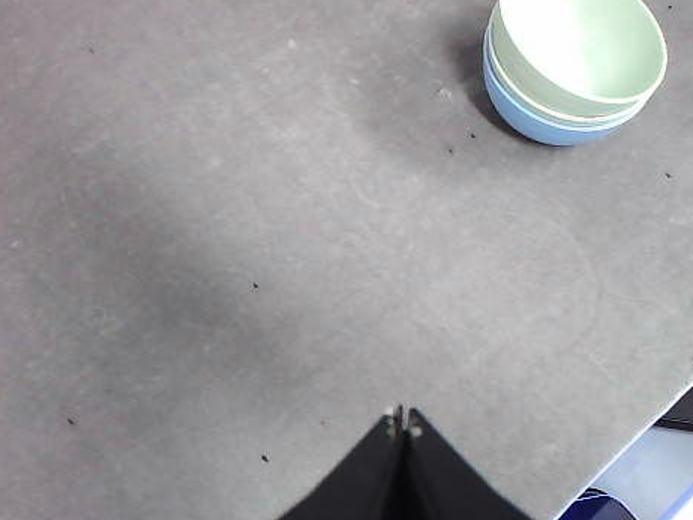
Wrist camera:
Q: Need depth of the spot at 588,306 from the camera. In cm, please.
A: 50.1
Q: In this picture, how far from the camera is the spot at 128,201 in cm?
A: 51.7
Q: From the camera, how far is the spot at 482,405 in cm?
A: 46.6
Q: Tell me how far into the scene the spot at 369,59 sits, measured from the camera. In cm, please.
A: 58.5
